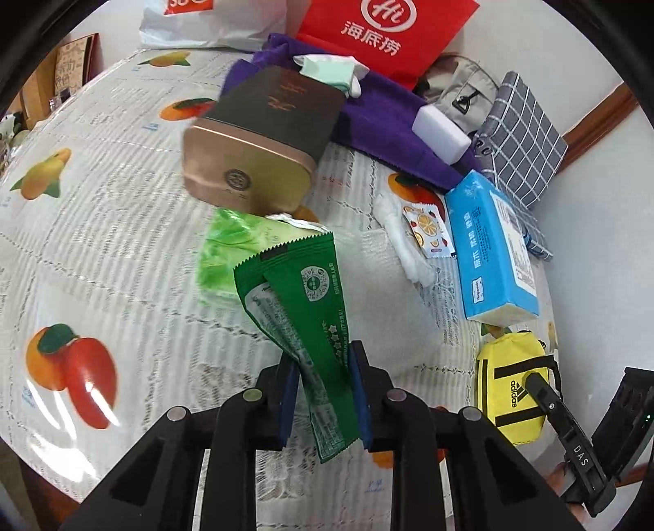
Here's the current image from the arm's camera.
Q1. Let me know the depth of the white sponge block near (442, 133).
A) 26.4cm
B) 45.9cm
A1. A

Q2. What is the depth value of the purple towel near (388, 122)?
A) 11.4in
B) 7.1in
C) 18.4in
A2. A

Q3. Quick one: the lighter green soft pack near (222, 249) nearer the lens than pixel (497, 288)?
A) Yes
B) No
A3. A

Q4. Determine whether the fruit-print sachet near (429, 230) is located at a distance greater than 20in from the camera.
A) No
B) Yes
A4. A

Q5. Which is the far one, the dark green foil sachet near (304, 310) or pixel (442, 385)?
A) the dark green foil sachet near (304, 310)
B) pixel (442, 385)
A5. B

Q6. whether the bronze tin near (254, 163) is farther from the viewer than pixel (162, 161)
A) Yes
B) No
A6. B

